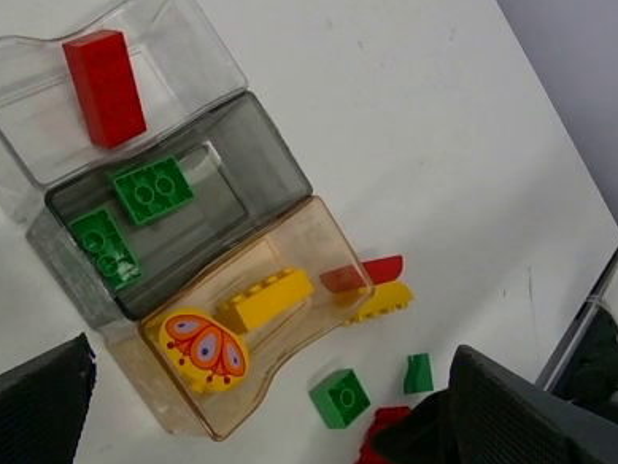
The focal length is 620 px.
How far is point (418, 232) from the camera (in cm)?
56.8
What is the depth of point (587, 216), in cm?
75.5
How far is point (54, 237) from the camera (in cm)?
33.1
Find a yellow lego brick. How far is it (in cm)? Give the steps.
Location: (267, 299)
Opposite edges: (255, 284), (273, 318)
Apparent size = √((273 − 255)² + (318 − 284)²) = 38 px
Actual size ≈ 2.5 cm
Distance = focal length × actual size / apparent size = 620 × 2.5 / 38 = 40.8 cm
